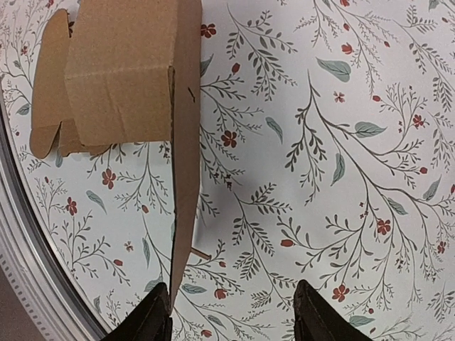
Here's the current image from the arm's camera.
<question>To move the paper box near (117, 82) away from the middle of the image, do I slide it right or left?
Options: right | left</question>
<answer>left</answer>
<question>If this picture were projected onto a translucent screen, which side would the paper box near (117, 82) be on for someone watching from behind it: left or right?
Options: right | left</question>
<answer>right</answer>
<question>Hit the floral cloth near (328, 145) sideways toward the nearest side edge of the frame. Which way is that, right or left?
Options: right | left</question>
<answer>right</answer>
